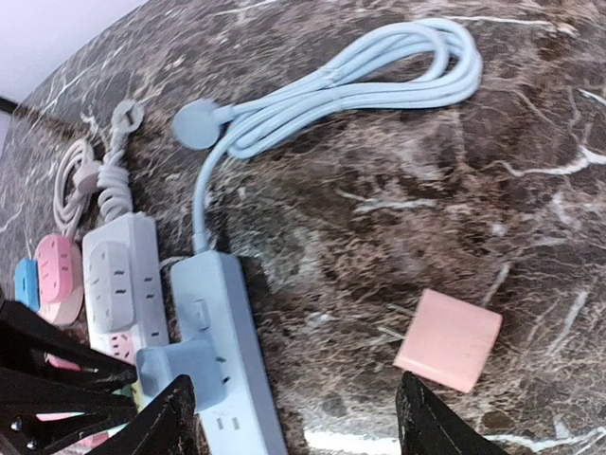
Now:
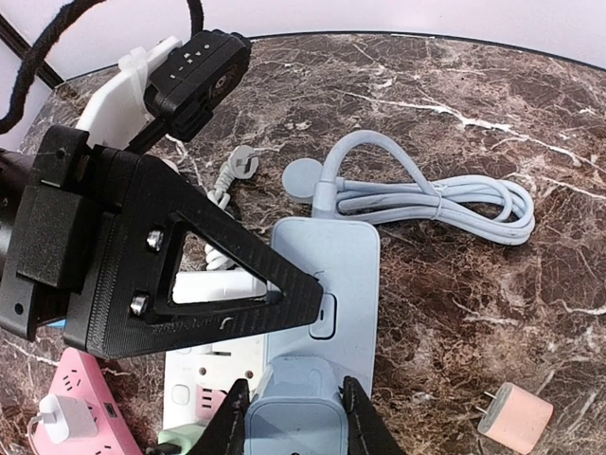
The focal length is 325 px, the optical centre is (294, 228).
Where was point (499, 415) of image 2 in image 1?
[409, 340]
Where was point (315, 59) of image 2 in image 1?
out of view
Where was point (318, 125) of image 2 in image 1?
[191, 55]
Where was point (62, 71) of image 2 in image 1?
[15, 95]
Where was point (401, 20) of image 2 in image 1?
out of view
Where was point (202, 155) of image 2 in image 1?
[107, 124]
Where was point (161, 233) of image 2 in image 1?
moved
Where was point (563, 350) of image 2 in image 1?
[519, 232]
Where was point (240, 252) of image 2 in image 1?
moved
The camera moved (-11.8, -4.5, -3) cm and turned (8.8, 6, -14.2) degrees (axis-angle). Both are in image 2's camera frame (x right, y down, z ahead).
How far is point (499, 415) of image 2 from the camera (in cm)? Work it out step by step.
Same point in image 1: (409, 340)
Lens distortion: too large to triangulate
Estimated depth ≈ 16.6 cm
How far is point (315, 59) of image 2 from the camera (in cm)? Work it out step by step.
Same point in image 1: out of view, so can't triangulate
Estimated depth ≈ 37.0 cm
